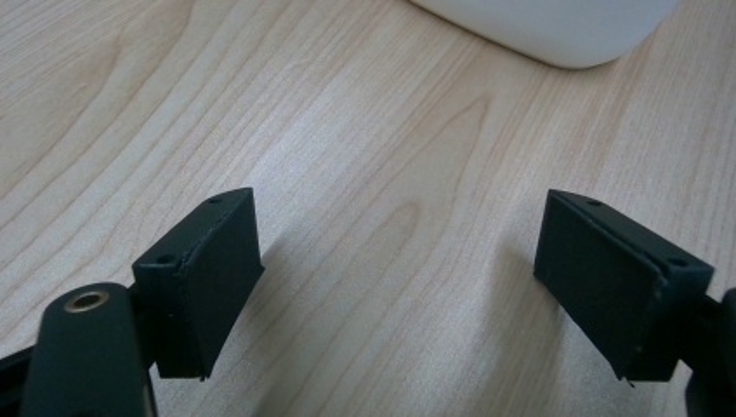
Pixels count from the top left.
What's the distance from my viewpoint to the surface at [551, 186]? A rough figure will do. That's 0.11 m.
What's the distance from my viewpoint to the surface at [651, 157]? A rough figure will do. That's 0.12 m.
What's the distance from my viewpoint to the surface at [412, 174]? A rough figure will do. That's 0.12 m.
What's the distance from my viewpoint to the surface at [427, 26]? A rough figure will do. That's 0.15 m.
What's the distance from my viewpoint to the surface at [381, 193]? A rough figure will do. That's 0.11 m.
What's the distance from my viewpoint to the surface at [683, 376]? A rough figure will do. That's 0.08 m.
